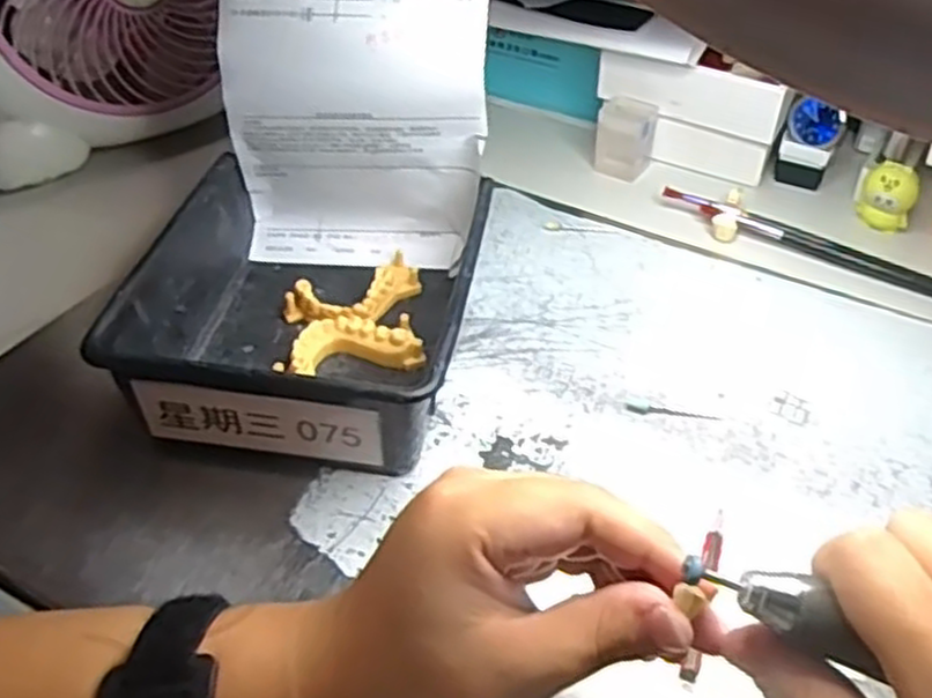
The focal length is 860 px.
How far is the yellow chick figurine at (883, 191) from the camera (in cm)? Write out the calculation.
Endpoints: (887, 159), (887, 232)
Actual size ≈ 4.9 cm
Size in pixels = 232 - 159 = 73 px
Depth = focal length * actual size / size in pixels = 860 * 4.9 / 73 = 57.7 cm
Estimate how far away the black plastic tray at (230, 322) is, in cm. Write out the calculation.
Endpoints: (90, 327), (443, 384)
Actual size ≈ 18.9 cm
Size in pixels = sqrt((443 - 90)^2 + (384 - 327)^2) = 358 px
Depth = focal length * actual size / size in pixels = 860 * 18.9 / 358 = 45.4 cm
